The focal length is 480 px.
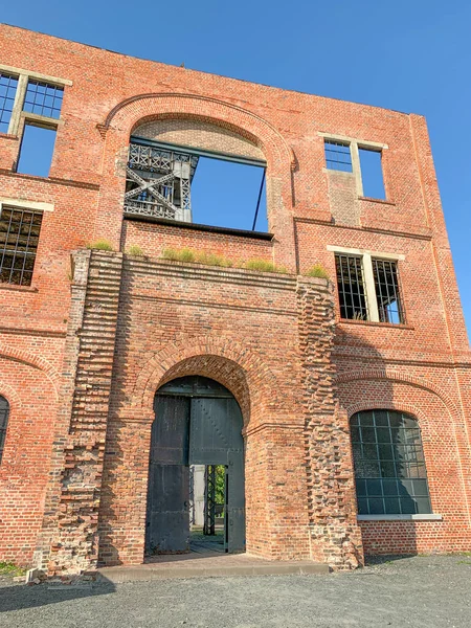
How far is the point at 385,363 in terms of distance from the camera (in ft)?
40.3

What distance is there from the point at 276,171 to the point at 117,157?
14.6 ft

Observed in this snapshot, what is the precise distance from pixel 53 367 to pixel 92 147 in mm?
5995

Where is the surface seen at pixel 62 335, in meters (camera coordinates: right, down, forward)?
(-3.78, 0.47, 10.42)

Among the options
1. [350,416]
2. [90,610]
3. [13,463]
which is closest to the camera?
[90,610]

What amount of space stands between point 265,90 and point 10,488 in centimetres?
1284

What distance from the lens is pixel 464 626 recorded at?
211 inches

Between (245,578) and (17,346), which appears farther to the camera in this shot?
(17,346)

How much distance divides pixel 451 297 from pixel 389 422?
4257mm

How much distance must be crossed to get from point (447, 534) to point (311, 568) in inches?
188

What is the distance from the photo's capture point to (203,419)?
1073 centimetres

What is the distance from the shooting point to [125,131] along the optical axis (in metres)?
12.8

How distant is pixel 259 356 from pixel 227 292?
1.53m

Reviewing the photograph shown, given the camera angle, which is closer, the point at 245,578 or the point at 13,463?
the point at 245,578

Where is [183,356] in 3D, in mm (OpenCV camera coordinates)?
(-1028, 841, 9469)

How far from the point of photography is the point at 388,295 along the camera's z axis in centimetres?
1370

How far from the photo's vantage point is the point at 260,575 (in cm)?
786

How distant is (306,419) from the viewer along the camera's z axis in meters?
9.59

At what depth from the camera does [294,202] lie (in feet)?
44.3

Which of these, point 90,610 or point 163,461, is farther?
point 163,461

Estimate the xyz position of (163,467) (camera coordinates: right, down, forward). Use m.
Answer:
(-1.59, 3.39, 10.55)

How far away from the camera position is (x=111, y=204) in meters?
11.7

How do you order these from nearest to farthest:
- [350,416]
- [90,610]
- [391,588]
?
1. [90,610]
2. [391,588]
3. [350,416]
